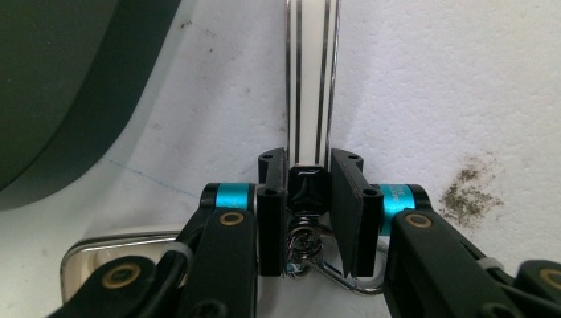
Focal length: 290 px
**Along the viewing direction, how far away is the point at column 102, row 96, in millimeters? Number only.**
90

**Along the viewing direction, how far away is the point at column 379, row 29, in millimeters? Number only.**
107

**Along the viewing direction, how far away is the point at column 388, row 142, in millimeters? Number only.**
108

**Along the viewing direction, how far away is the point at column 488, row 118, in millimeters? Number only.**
107

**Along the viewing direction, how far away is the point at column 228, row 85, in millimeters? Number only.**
108

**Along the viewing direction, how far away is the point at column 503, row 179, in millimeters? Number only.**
107

